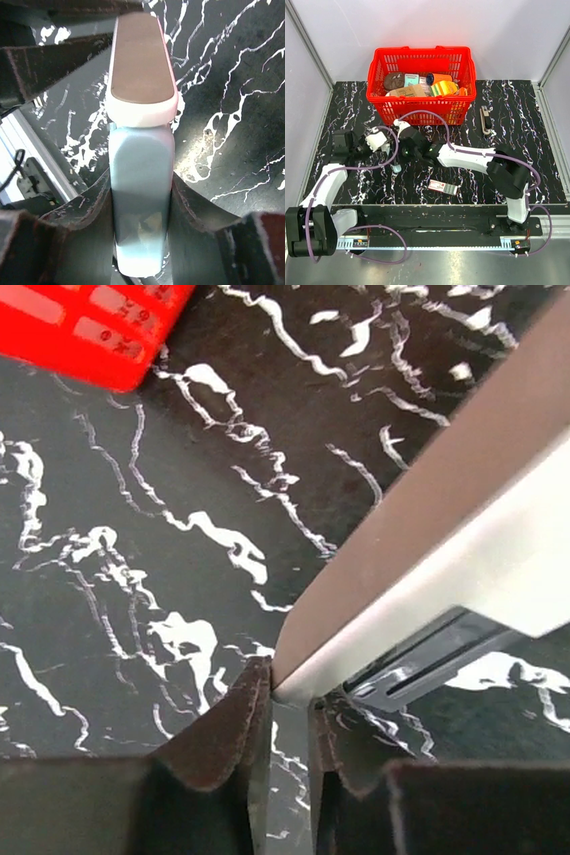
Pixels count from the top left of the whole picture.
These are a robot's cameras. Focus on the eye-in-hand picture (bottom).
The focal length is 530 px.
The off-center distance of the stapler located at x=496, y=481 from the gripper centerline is 0.026m to the right.
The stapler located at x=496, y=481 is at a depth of 0.062m.
